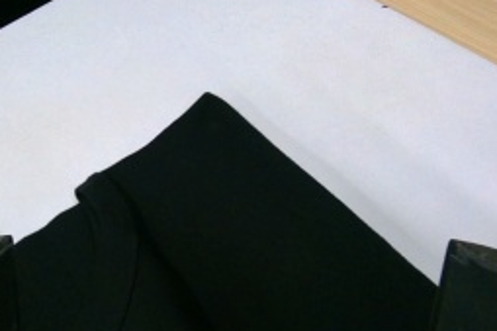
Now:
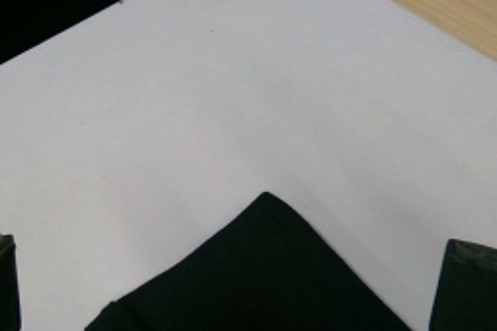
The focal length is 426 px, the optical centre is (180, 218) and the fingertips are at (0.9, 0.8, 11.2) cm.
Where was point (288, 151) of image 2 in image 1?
[226, 69]
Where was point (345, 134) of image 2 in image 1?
[268, 55]
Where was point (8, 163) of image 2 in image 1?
[10, 97]
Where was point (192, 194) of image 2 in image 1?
[154, 103]
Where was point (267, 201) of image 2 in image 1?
[208, 100]
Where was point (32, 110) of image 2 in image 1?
[26, 59]
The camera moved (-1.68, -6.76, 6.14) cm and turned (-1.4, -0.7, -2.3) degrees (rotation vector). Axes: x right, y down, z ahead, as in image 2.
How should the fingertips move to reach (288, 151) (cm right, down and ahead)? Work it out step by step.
Same point in image 1: (226, 69)
Lens distortion: small
With the camera's turn undone = (226, 69) rotated by (1.4, 0.7, 2.3) degrees = (238, 59)
Parallax in y = 59 - 151 = -92 px
Pixels from centre = 59 - 218 = -159 px
Depth = (focal length * move down - pixels from centre * move ahead) / parallax = (426 * (-6.76) - (-159) * 6.14) / (-92) = (-2879.76 - (-976.26)) / (-92) = -1903.5 / (-92) = 20.7 cm
Right of the camera = (x - centre x) * depth / focal length = (288 - 180) * 20.7 / 426 = 5.2 cm
Down from the camera = (y - centre y) * depth / focal length = (151 - 218) * 20.7 / 426 = -3.3 cm
Offset = (right, down, depth) - fingertips = (5.2, -3.3, 20.7) - (0.9, 0.8, 11.2) = (4.3, -4.1, 9.5) cm
Is that point where the fingertips would close? no
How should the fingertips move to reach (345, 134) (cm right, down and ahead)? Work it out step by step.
Same point in image 1: (268, 55)
Lens distortion: small
With the camera's turn undone = (268, 55) rotated by (1.4, 0.7, 2.3) degrees = (281, 46)
Parallax in y = 46 - 134 = -88 px
Pixels from centre = 46 - 218 = -172 px
Depth = (focal length * move down - pixels from centre * move ahead) / parallax = (426 * (-6.76) - (-172) * 6.14) / (-88) = (-2879.76 - (-1056.08)) / (-88) = -1823.68 / (-88) = 20.7 cm
Right of the camera = (x - centre x) * depth / focal length = (345 - 180) * 20.7 / 426 = 8.0 cm
Down from the camera = (y - centre y) * depth / focal length = (134 - 218) * 20.7 / 426 = -4.1 cm
Offset = (right, down, depth) - fingertips = (8.0, -4.1, 20.7) - (0.9, 0.8, 11.2) = (7.1, -4.9, 9.5) cm
Is that point where the fingertips would close? no
